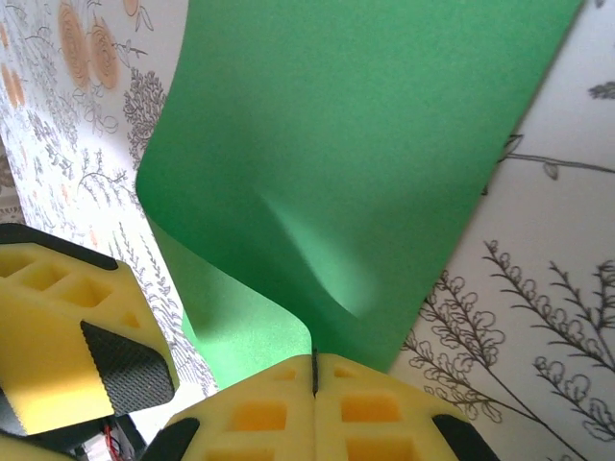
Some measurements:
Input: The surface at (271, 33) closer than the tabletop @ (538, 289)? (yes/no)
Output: No.
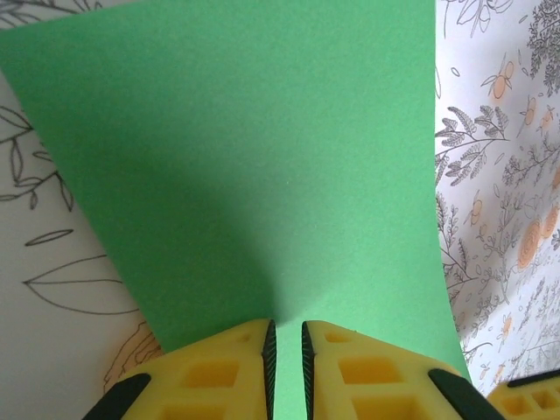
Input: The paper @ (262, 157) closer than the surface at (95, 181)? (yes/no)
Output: No.
